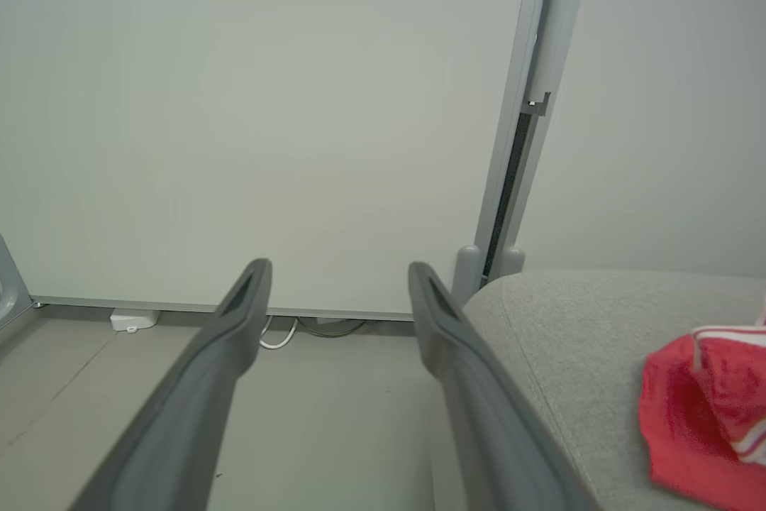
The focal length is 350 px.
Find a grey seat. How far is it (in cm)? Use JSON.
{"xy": [574, 323], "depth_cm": 27.7}
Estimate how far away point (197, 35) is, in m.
0.494
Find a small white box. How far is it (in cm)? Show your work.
Position in the image: (129, 320)
Edge pixels: (110, 319), (156, 322)
Span in pixels = √((156 - 110)² + (322 - 319)²) = 46 px
True span ≈ 9.7 cm
Depth = focal length × true span / span in pixels = 350 × 9.7 / 46 = 73.8 cm
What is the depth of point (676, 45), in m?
0.453
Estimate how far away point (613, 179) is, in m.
0.555
